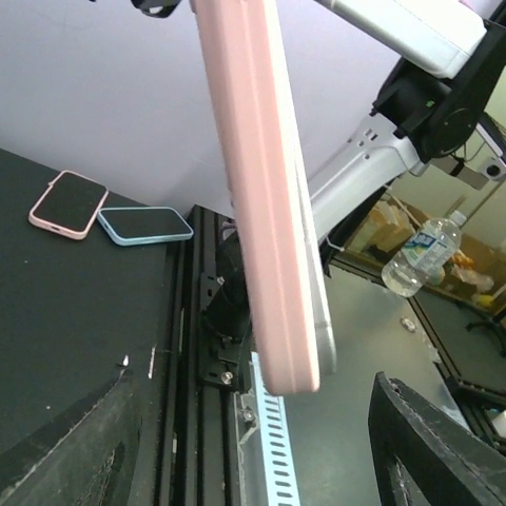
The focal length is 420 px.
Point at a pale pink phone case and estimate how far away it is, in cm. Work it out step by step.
Pixel: (241, 41)
Edges: (232, 199), (298, 187)
Size in pixels = √((298 - 232)² + (199 - 187)²) = 67 px
Actual size ≈ 1.3 cm
Distance from the camera = focal length · actual size / size in pixels = 420 · 1.3 / 67 = 8.1 cm
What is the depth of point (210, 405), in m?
0.467
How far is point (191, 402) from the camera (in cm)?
45.8
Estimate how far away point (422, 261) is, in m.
0.912
